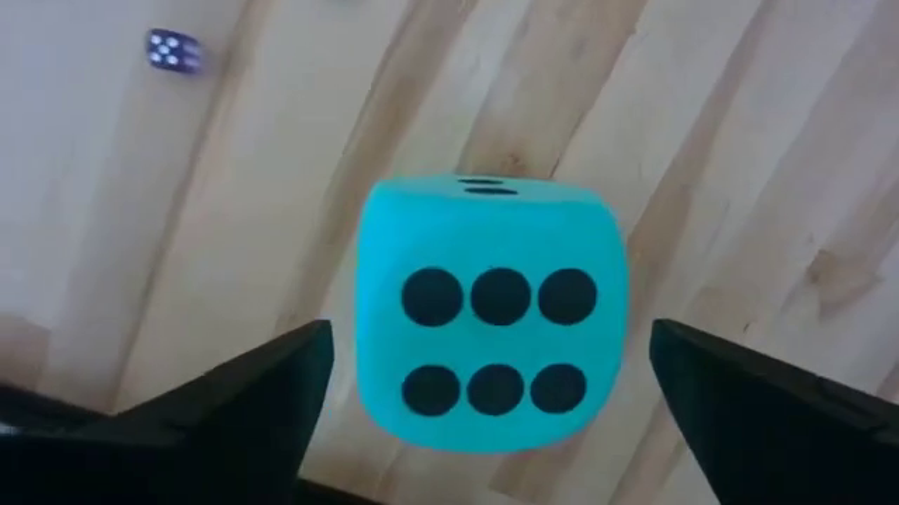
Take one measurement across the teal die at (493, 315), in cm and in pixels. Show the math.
Physical span ≈ 7.7 cm
Endpoints: (355, 309), (626, 321)
Apparent span = √((626 - 355)² + (321 - 309)²) = 271 px
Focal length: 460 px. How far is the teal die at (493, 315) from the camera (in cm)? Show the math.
Depth = focal length · physical span / apparent span = 460 · 7.7 / 271 = 13.1 cm
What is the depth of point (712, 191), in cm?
20.6
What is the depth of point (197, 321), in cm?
20.5
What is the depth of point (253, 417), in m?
0.073
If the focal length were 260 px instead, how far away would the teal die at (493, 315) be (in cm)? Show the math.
Depth = focal length · physical span / apparent span = 260 · 7.7 / 271 = 7.4 cm
